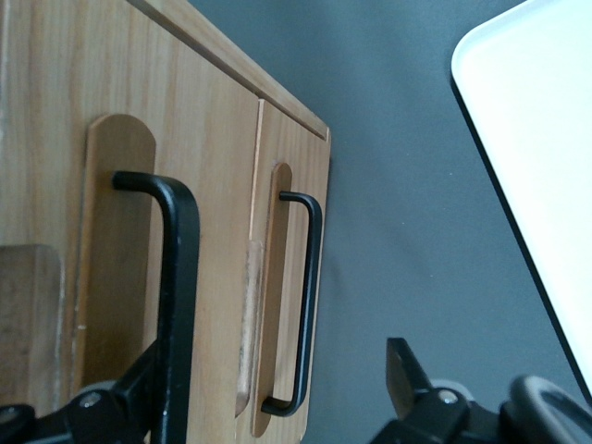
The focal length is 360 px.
For the point at x=415, y=386 and the point at x=283, y=173, which is farther from the camera?
=> Farther: the point at x=283, y=173
What's the distance to the point at x=185, y=198 from the camera position?
=> Roughly 128 millimetres.
does the point at x=215, y=399 sit further than 100 millimetres away from the lens
=> Yes
The point at x=262, y=30 is how far from the camera?
=> Somewhere near 423 millimetres.
Find the depth of the point at x=104, y=238.
=> I'd say 128 millimetres.
